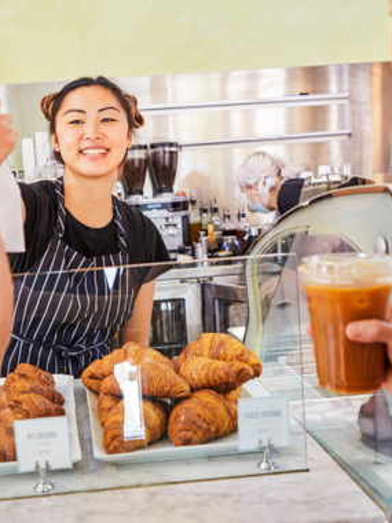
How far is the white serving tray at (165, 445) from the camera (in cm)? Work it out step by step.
Opposite edges: (87, 404), (271, 395)
Real size ≈ 33.7 cm
Apparent size = sqrt((271 - 87)^2 + (404 - 395)^2) = 184 px
Focal length ≈ 720 px
Distance from the camera = focal length * real size / apparent size = 720 * 33.7 / 184 = 131.9 cm
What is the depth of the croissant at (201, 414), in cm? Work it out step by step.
Opposite edges: (168, 417), (237, 417)
Real size ≈ 12.5 cm
Apparent size = 237 - 168 = 69 px
Distance from the camera = focal length * real size / apparent size = 720 * 12.5 / 69 = 130.4 cm
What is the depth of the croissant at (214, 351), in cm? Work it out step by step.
Opposite edges: (176, 358), (262, 368)
Real size ≈ 16.2 cm
Apparent size = sqrt((262 - 176)^2 + (368 - 358)^2) = 87 px
Distance from the camera = focal length * real size / apparent size = 720 * 16.2 / 87 = 134.1 cm
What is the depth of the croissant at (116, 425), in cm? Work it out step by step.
Opposite edges: (101, 423), (167, 423)
Real size ≈ 12.2 cm
Apparent size = 167 - 101 = 66 px
Distance from the camera = focal length * real size / apparent size = 720 * 12.2 / 66 = 133.1 cm
